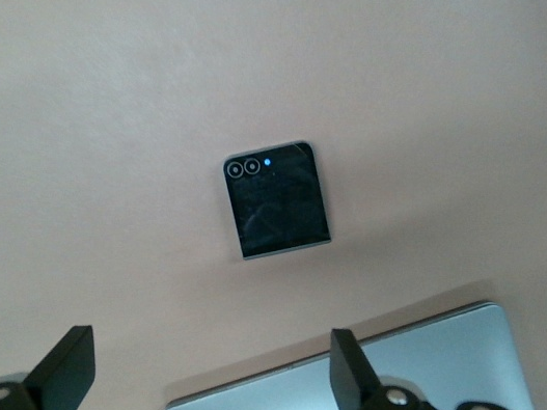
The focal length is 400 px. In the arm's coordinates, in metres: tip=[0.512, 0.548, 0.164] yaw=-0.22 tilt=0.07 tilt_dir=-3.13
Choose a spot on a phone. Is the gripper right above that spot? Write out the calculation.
Phone: pixel (276, 200)
Where the gripper would land: (240, 241)
Error right in the picture ≈ 0.028 m
Error up in the picture ≈ 0.033 m
Picture right, in the arm's axes = (cos(yaw), sin(yaw)) = (cos(-0.22), sin(-0.22)) = (0.976, -0.218)
Picture up, in the arm's axes = (-sin(yaw), cos(yaw)) = (0.218, 0.976)
Move = error right * picture right + error up * picture up = 0.028 * (0.976, -0.218) + 0.033 * (0.218, 0.976) = (0.035, 0.026) m
New position = tip + move = (0.512, 0.548) + (0.035, 0.026) = (0.547, 0.574) m
Length of the move = sqrt(0.035^2 + 0.026^2) = 0.044 m
Lined up (within 0.02 m)? 0.044 >= 0.02, so no
